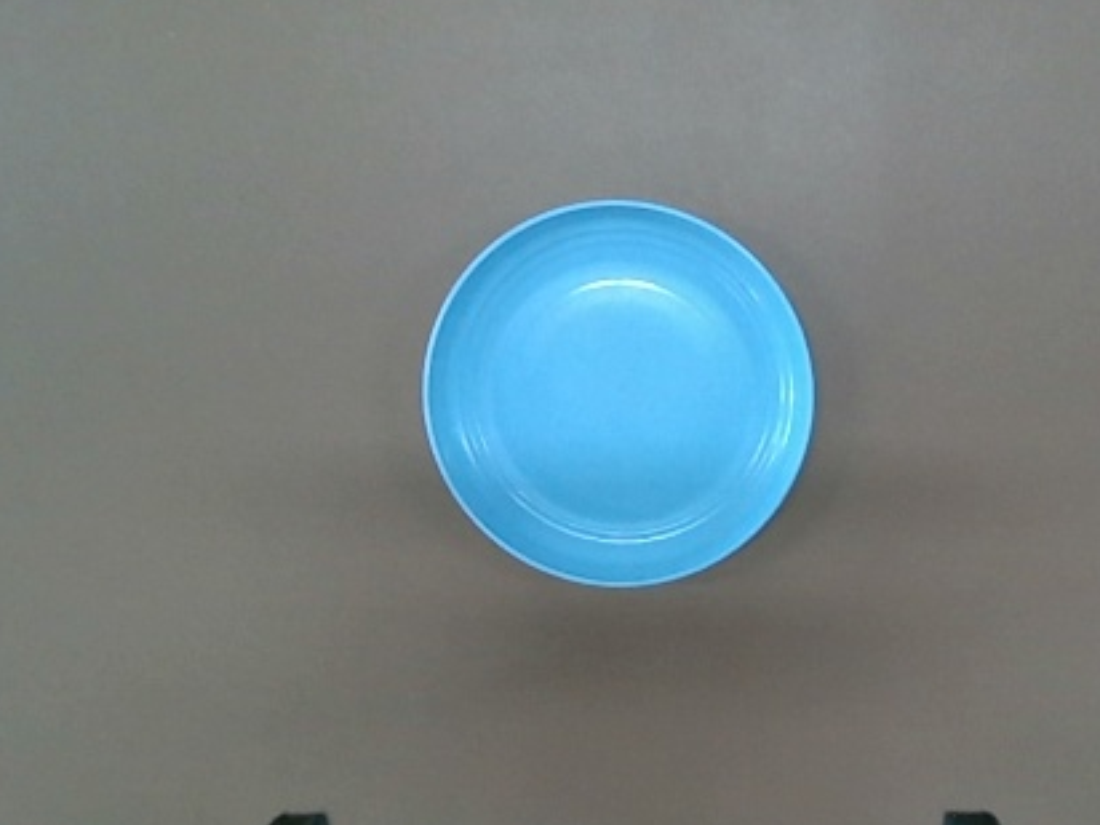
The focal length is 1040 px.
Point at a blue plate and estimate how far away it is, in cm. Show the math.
Pixel: (620, 393)
Edge pixels: (423, 393), (815, 393)
Size in the image = 815 − 423 = 392 px
Actual size ≈ 19.8 cm
Distance from the camera = focal length × actual size / size in the image = 1040 × 19.8 / 392 = 52.5 cm
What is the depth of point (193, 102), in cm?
51.9
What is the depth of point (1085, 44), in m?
0.52
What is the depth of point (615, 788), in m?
0.59
